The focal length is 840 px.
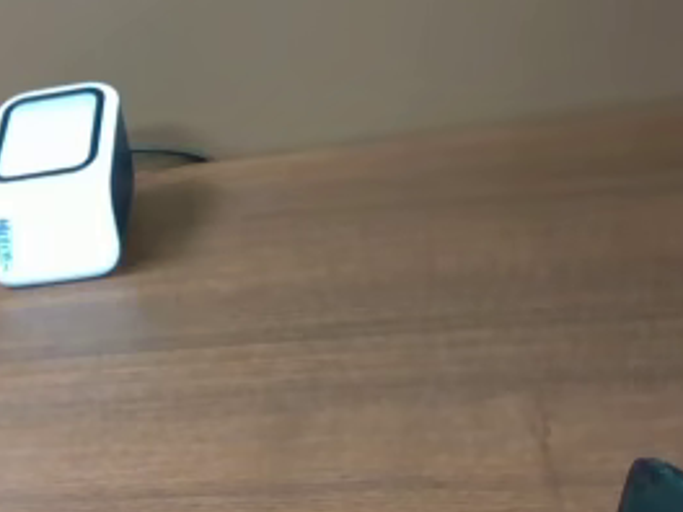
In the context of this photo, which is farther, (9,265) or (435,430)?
(9,265)

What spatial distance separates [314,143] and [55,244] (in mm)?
216

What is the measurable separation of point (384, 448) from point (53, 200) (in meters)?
0.244

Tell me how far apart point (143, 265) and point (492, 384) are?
22.7 cm

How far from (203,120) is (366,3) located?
14.4cm

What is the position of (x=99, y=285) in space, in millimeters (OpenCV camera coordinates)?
(-145, 18, 491)

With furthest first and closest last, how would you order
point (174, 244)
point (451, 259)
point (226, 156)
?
point (226, 156), point (174, 244), point (451, 259)

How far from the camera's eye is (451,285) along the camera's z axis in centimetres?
45.2

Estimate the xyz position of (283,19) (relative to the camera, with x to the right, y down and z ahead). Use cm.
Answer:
(-4.1, -16.3, 57.0)

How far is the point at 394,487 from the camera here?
0.339 metres

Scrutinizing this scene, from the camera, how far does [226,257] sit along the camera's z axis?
1.644 ft

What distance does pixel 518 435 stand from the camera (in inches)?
14.09

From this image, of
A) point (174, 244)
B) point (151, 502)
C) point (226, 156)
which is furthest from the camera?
point (226, 156)

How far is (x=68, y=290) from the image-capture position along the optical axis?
48.9 centimetres

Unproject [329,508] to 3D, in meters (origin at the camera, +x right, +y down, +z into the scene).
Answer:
(-0.006, 0.097, 0.334)

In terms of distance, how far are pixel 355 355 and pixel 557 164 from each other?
216mm

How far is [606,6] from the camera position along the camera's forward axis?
574 millimetres

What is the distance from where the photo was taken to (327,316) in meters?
0.441

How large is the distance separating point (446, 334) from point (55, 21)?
35.4 centimetres

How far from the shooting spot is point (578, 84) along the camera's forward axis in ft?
1.976

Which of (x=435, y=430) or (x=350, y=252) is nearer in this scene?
(x=435, y=430)

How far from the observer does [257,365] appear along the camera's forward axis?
1.348 feet

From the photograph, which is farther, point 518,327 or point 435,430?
point 518,327
